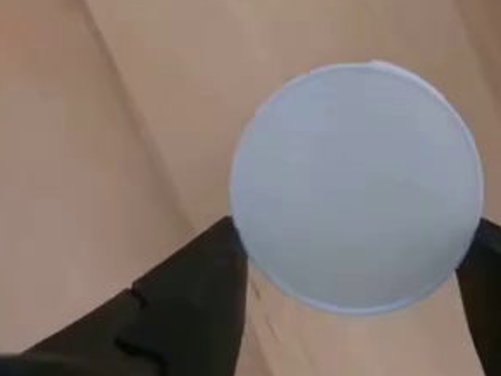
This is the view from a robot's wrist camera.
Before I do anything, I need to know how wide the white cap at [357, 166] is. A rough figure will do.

4 cm

